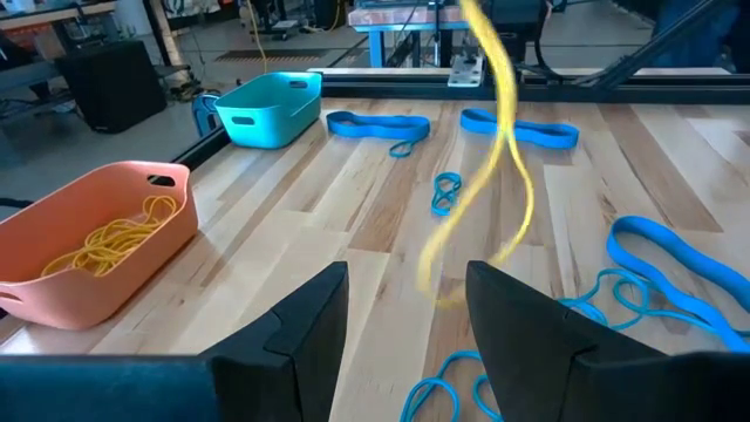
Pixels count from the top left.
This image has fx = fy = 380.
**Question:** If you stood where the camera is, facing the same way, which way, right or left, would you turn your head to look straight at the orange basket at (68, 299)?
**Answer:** left

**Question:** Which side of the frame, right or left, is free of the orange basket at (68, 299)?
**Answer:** right

